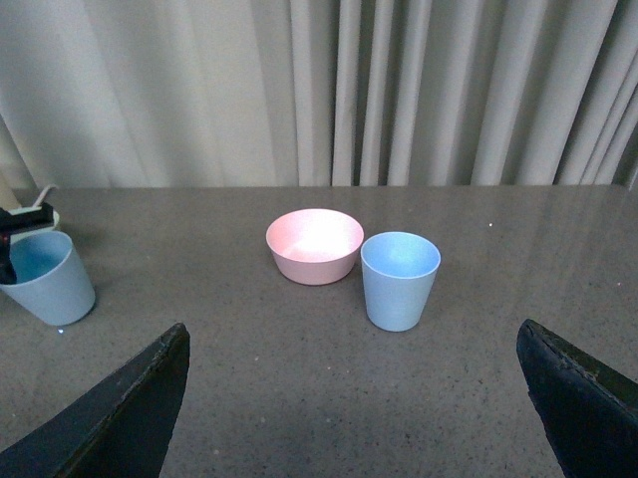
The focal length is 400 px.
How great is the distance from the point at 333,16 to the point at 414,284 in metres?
0.413

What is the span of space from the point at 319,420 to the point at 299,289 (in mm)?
172

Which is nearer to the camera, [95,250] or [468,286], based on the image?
[468,286]

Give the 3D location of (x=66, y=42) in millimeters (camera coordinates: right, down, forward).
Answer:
(-381, -304, 592)

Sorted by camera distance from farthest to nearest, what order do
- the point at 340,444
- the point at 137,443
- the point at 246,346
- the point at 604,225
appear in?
the point at 604,225 > the point at 246,346 > the point at 340,444 > the point at 137,443

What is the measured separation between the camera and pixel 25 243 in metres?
0.425

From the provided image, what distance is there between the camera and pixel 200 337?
1.351ft

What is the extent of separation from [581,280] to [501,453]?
0.279 meters

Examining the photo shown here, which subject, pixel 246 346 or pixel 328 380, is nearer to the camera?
pixel 328 380

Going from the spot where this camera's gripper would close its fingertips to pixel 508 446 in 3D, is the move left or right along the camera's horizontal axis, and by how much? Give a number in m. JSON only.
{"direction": "right", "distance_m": 0.142}

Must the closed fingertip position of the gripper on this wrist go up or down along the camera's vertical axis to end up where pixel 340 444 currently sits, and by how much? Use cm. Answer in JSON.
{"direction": "down", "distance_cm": 13.8}

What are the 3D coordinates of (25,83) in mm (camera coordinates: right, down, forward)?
(-473, -259, 633)

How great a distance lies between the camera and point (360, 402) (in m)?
0.346

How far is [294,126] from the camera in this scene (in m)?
0.653

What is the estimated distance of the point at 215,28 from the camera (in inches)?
22.49

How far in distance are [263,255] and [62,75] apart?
0.446 m

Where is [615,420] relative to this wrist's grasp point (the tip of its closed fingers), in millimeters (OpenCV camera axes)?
(45, 9, -30)

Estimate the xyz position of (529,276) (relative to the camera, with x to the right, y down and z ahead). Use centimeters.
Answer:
(26.2, 4.1, 49.2)

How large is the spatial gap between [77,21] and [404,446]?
0.693 meters

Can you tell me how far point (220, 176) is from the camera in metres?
0.721

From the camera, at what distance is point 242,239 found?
56.8 centimetres

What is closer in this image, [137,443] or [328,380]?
[137,443]

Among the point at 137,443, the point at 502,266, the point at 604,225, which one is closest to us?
the point at 137,443

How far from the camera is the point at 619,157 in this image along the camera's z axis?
65.8cm

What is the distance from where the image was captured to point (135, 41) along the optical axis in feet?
1.934

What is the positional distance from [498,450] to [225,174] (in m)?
0.588

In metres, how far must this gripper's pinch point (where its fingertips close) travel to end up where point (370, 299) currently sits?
0.311
